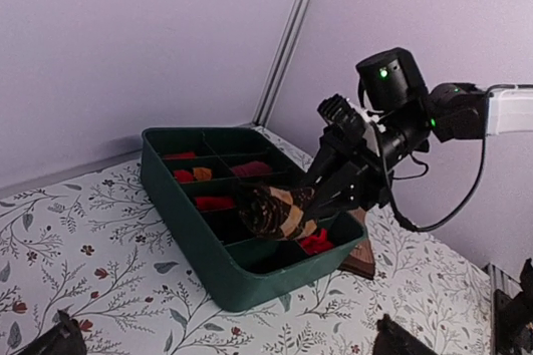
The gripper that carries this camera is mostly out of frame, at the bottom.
Distance of the green bin @ column 232, row 266 from the gripper fingertips?
1: 30 millimetres
2: 254 millimetres
3: 124 millimetres
4: 61 millimetres
=> 2
